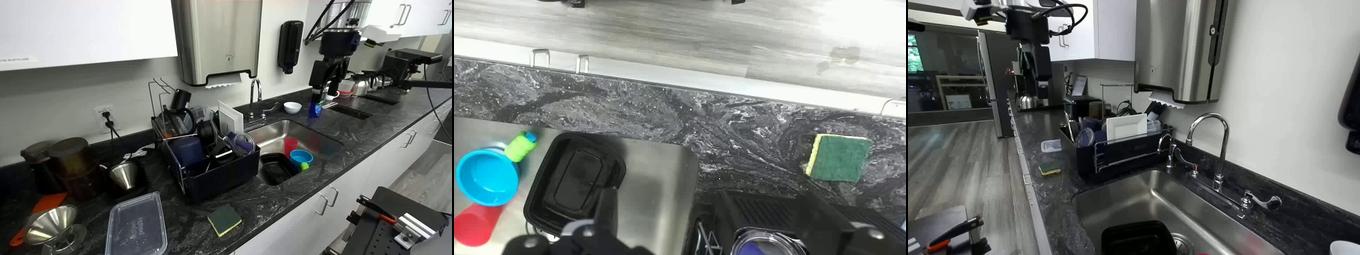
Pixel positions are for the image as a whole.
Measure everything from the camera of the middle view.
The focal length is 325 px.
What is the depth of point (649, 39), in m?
0.59
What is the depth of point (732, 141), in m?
0.51
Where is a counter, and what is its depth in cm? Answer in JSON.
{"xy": [648, 109], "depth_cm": 49.0}
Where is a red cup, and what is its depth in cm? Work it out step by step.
Position in the image: (471, 229)
Edges: (463, 244), (482, 205)
Span in pixels = √((482 - 463)² + (244 - 205)²) = 43 px
Real span ≈ 8.7 cm
Distance from the camera = focal length · real span / span in pixels = 325 · 8.7 / 43 = 65.8 cm
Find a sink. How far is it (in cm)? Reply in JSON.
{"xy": [654, 199], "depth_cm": 70.1}
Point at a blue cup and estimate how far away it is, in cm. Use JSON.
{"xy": [488, 178], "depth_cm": 66.6}
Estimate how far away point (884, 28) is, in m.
0.62
